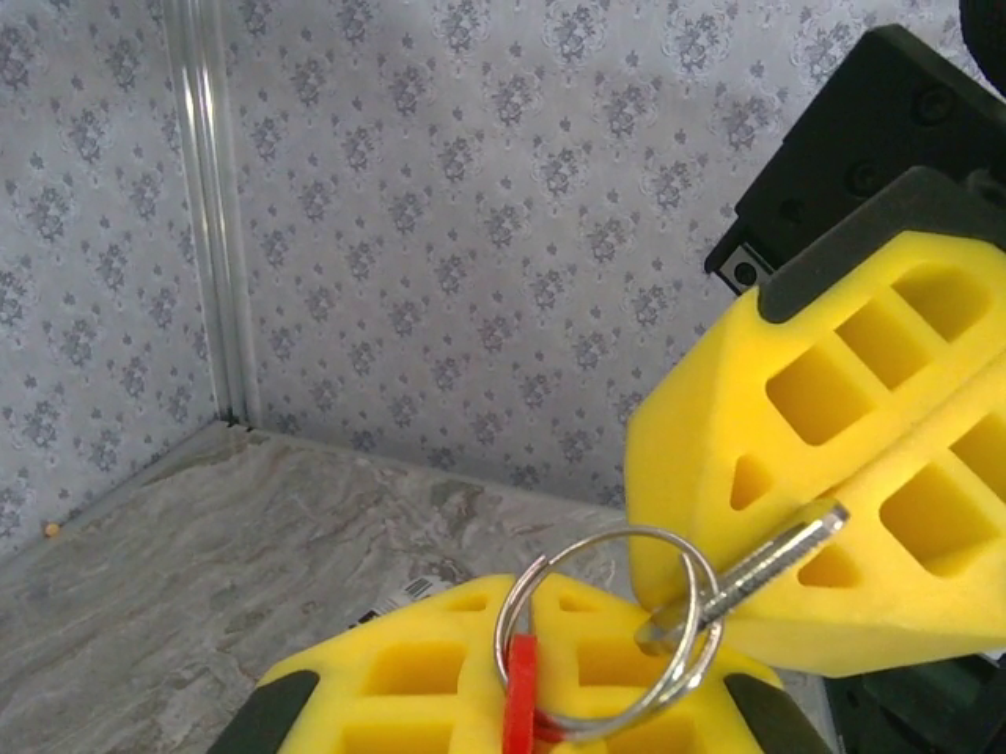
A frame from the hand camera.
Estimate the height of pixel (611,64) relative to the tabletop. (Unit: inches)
18.1 inches
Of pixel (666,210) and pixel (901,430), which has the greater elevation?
Pixel (901,430)
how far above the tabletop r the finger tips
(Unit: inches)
14.2 inches
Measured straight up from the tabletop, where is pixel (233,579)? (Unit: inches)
0.0 inches
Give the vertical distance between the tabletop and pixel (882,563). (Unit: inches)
15.3 inches
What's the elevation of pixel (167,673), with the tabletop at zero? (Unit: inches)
0.0 inches
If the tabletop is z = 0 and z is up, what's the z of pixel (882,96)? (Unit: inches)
17.2 inches
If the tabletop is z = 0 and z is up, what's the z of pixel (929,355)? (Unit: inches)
16.0 inches
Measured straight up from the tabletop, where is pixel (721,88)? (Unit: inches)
17.6 inches
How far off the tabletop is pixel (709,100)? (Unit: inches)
17.1 inches
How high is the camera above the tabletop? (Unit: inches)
17.0 inches
